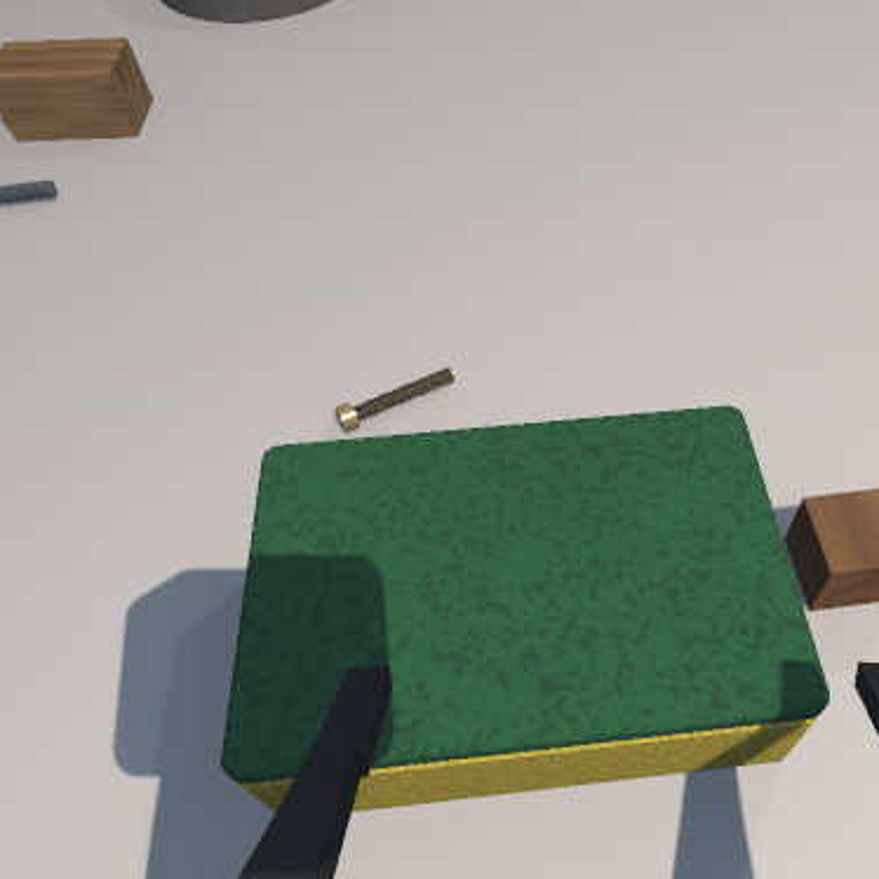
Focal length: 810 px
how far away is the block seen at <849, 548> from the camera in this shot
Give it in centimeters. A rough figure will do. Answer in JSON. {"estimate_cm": 19}
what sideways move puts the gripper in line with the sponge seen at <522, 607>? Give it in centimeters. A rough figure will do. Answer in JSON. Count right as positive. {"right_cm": -2}
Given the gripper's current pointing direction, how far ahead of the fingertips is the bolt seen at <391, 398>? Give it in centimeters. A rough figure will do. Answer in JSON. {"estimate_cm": 11}
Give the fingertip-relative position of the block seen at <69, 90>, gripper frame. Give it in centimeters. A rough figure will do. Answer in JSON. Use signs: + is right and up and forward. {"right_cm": -19, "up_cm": 9, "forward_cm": 22}
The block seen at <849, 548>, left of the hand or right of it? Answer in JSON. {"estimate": "right"}
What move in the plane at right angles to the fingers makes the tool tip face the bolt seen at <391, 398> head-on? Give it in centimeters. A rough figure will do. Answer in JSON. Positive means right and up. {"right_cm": -6, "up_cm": 1}
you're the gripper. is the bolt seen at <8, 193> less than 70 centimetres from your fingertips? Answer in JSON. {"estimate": true}
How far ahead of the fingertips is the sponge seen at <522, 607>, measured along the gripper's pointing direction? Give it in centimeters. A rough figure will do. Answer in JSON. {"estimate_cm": 3}
